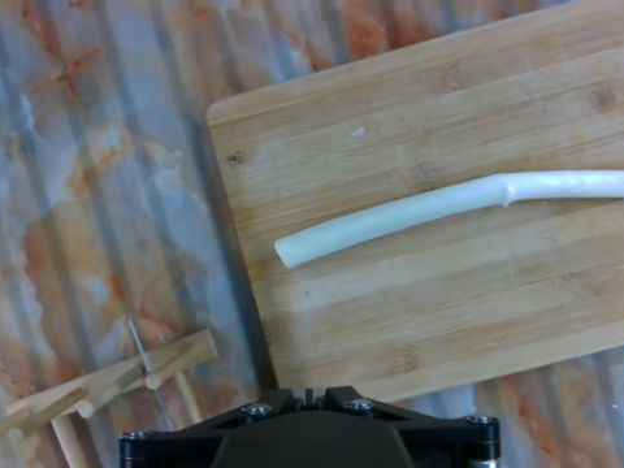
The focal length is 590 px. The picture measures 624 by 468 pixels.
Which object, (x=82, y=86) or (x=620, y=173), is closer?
(x=620, y=173)

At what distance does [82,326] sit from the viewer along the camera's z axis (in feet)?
1.449

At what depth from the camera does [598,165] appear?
403 mm

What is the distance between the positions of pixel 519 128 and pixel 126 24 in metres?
0.291

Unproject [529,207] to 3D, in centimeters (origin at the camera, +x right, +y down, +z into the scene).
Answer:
(15.1, -1.8, 40.6)

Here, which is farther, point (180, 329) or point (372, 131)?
point (180, 329)

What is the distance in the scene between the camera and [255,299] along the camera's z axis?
16.50 inches

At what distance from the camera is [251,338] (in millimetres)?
436

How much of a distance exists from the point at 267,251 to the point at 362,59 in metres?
0.155

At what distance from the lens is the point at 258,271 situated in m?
0.417

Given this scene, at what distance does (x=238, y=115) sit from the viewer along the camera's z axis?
41.4 cm

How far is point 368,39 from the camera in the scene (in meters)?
0.426

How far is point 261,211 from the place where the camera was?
0.416m

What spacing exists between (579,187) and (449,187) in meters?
0.086

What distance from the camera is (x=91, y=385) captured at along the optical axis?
0.425 m

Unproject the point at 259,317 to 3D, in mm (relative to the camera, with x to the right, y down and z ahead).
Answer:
(-39, 62, 434)

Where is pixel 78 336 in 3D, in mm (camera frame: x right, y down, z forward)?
(-175, 77, 442)

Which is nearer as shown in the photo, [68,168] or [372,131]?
[372,131]

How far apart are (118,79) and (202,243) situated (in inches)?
5.30

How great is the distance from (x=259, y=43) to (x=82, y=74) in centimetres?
13.3

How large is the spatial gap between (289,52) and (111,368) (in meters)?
0.265
